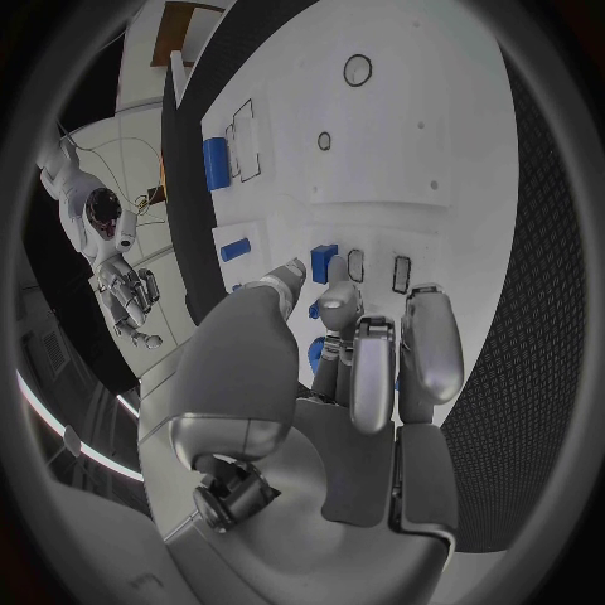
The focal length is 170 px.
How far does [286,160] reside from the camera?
137 mm

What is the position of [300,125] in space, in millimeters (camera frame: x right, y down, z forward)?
(-4, -119, 112)

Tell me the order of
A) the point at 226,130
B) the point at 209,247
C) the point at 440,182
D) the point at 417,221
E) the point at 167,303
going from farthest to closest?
1. the point at 167,303
2. the point at 209,247
3. the point at 226,130
4. the point at 417,221
5. the point at 440,182

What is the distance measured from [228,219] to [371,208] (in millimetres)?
214

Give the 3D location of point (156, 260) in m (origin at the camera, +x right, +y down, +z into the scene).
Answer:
(-1.261, -0.296, 1.097)

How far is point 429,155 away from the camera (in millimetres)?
69

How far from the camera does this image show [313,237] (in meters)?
0.146

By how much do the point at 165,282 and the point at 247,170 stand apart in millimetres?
1667

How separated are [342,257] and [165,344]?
7.096 feet

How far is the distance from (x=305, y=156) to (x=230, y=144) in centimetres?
12.0

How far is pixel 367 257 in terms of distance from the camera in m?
0.121

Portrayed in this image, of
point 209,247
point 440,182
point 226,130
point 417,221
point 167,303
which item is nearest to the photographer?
point 440,182

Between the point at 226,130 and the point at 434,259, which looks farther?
the point at 226,130

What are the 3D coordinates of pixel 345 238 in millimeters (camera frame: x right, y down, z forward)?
(31, -41, 127)

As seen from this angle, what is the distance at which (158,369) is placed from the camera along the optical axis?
1.560 m

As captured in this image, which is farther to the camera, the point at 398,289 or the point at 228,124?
the point at 228,124

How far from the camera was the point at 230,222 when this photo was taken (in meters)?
0.236

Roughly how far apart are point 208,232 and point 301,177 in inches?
11.58

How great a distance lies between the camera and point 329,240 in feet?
0.449

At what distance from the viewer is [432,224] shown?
0.284 feet

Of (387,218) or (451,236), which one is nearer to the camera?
(451,236)

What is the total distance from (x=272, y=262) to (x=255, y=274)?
33 millimetres

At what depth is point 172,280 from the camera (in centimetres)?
131.3
